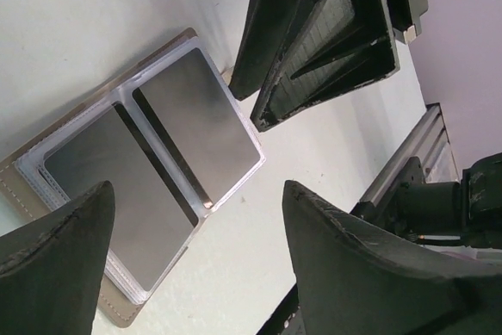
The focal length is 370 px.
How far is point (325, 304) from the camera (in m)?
0.098
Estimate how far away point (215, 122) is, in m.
0.242
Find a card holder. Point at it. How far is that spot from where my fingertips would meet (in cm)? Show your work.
Where the fingertips would meet: at (197, 189), depth ~ 14.9 cm
Card holder: at (158, 137), depth ~ 20.9 cm
Ahead = object depth - fingertip depth = 20.9 - 14.9 = 6.0 cm
Right of the fingertips ~ -2.3 cm
Down from the fingertips ~ -2.2 cm
Total distance = sqrt(ahead**2 + right**2 + down**2) = sqrt(6.0**2 + (-2.3)**2 + (-2.2)**2) = 6.8 cm
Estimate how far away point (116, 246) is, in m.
0.183
